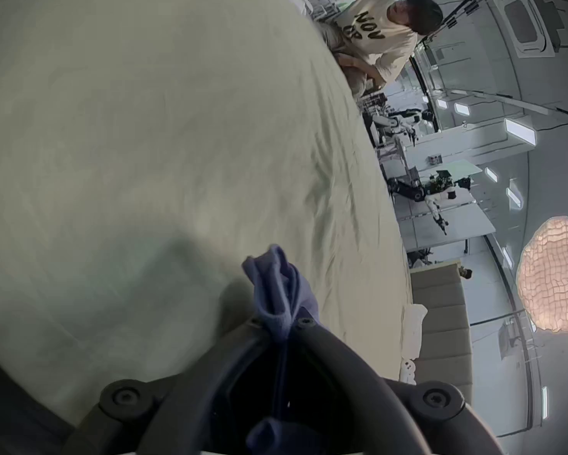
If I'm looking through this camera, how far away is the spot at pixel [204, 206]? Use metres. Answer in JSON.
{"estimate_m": 0.112}
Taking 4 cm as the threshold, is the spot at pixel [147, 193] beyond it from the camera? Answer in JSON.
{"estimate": true}
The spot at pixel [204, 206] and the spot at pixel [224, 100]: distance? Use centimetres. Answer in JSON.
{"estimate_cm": 8.5}
